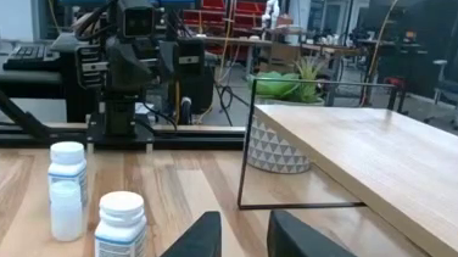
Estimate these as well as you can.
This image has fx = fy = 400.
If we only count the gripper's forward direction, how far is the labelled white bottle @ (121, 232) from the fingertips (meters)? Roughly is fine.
It's 0.21 m.
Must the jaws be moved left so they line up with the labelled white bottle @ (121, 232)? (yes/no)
yes
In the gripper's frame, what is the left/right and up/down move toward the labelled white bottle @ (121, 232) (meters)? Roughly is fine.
It's 0.09 m to the left and 0.13 m down.
